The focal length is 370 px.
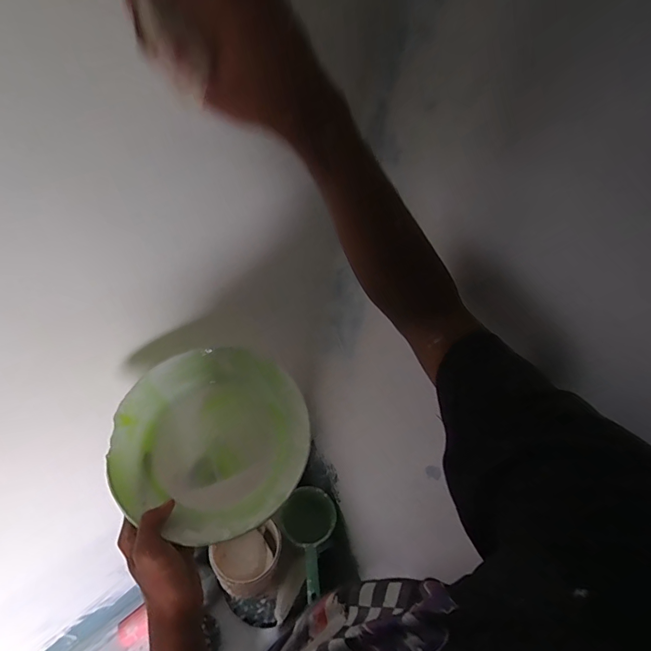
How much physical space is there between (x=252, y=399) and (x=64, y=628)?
3.166 feet

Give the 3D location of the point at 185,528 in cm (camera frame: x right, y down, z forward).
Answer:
(-14.1, 20.4, 37.5)

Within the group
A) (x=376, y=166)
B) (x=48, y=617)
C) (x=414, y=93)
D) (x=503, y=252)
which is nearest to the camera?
(x=376, y=166)

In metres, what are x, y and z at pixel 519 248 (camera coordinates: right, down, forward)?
(0.171, -0.067, 0.327)

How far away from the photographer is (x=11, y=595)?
2.891ft

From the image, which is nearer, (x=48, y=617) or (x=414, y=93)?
(x=414, y=93)

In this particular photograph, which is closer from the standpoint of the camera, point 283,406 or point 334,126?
point 334,126

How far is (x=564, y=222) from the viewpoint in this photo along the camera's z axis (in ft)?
0.857

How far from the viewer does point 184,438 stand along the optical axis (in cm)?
44.5

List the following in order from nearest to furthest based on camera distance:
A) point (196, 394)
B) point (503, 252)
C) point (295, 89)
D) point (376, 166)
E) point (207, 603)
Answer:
1. point (295, 89)
2. point (376, 166)
3. point (503, 252)
4. point (196, 394)
5. point (207, 603)

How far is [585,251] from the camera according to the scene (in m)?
0.268

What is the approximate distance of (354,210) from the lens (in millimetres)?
320

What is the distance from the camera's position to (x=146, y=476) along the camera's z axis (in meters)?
0.407

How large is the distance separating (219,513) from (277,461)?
0.080m

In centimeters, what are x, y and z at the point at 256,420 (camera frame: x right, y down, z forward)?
(-8.5, 11.7, 46.0)

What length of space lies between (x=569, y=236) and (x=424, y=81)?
0.796 ft

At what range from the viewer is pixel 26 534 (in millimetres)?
931

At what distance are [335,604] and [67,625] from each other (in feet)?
3.269

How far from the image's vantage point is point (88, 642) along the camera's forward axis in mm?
1096

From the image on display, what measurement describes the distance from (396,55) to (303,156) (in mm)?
243

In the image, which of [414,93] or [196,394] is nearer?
[414,93]

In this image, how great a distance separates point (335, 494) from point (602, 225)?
92.8cm

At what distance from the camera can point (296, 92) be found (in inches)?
10.00
